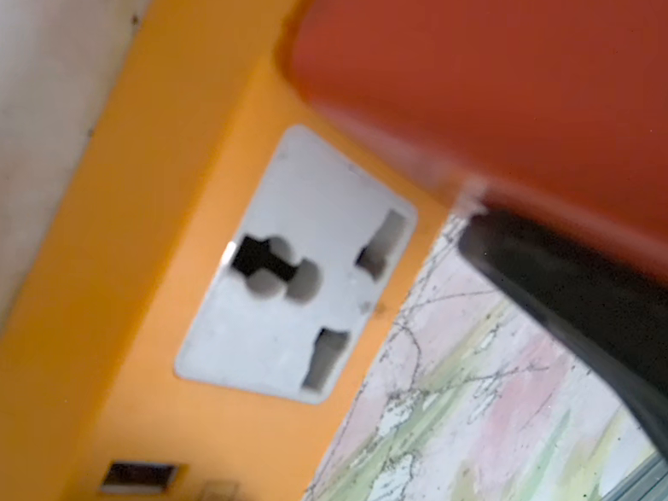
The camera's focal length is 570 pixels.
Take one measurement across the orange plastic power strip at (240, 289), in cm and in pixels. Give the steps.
Real span ~ 5.3 cm
Edge pixels: (60, 208), (375, 351)
Apparent span = sqrt((375 - 60)**2 + (351 - 208)**2) = 346 px
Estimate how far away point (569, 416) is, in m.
0.26
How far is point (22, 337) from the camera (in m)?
0.09
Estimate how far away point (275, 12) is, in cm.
6.8
